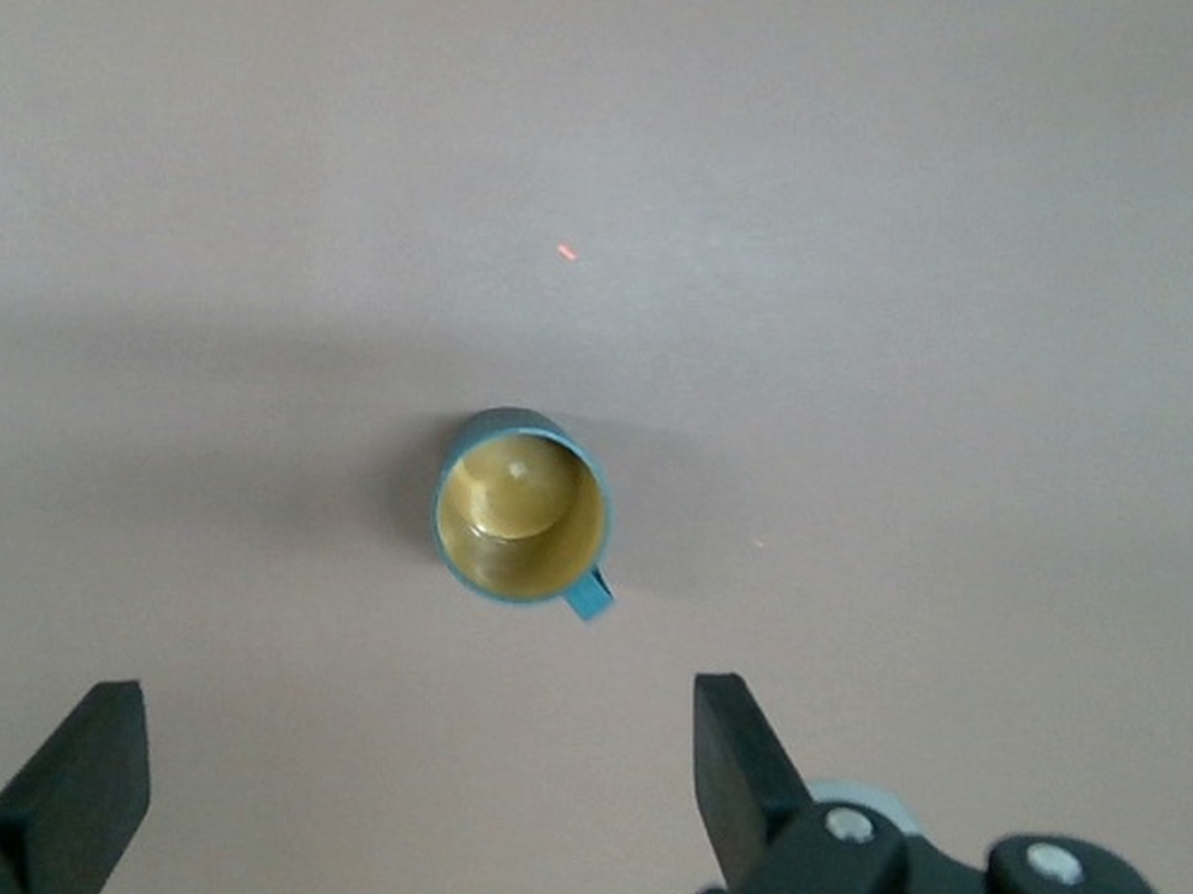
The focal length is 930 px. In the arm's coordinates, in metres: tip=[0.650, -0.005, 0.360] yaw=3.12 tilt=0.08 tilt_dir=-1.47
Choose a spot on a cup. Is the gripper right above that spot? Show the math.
Cup: pixel (520, 496)
Where the gripper would land: (462, 446)
Offset right in the picture ≈ 0.031 m
Offset up in the picture ≈ -0.031 m
Picture right, in the arm's axes = (cos(yaw), sin(yaw)) = (cos(3.12), sin(3.12)) = (-1.000, 0.022)
Picture up, in the arm's axes = (-sin(yaw), cos(yaw)) = (-0.022, -1.000)
Move = offset right × picture right + offset up × picture up = 0.031 × (-1.000, 0.022) + (-0.031) × (-0.022, -1.000) = (-0.030, 0.032) m
Target = tip + move = (0.650, -0.005) + (-0.030, 0.032) = (0.620, 0.027) m
Distance to move = √((-0.030)² + 0.032²) = 0.044 m
Lined up (within 0.02 m)? 0.044 ≥ 0.02, so no
